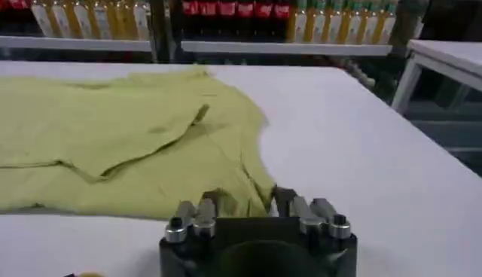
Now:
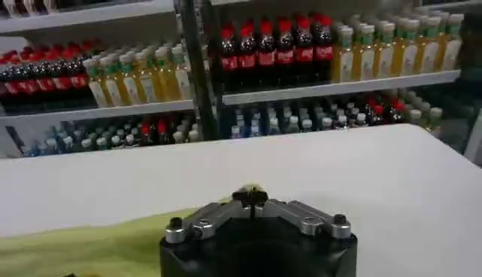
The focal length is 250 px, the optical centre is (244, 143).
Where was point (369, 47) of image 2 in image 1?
[321, 12]
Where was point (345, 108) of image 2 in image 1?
hidden
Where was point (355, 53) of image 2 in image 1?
[308, 16]
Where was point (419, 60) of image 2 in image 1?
[361, 31]
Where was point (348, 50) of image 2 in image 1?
[303, 12]
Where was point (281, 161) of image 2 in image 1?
[225, 81]
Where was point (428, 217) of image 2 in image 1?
[329, 118]
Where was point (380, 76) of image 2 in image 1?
[328, 42]
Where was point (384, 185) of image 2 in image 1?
[303, 100]
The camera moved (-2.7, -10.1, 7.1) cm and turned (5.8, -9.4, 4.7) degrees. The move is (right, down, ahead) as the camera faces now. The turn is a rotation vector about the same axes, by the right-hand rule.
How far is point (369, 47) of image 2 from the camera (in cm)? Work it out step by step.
Same point in image 1: (321, 12)
Lens distortion: small
Without the rotation = (321, 12) rotated by (-5.8, 9.4, -4.7) degrees = (353, 28)
Parallax in y = 28 − 47 = -19 px
Pixels from centre = 28 − 143 = -115 px
Depth = (focal length × move down − pixels from centre × move ahead) ÷ parallax = (250 × (-10.1) − (-115) × 7.1) ÷ (-19) = (-2525 − (-816.5)) ÷ (-19) = -1708.5 ÷ (-19) = 89.9 cm
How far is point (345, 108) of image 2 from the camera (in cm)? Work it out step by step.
Same point in image 1: hidden, so can't triangulate
Estimated depth ≈ 111.9 cm
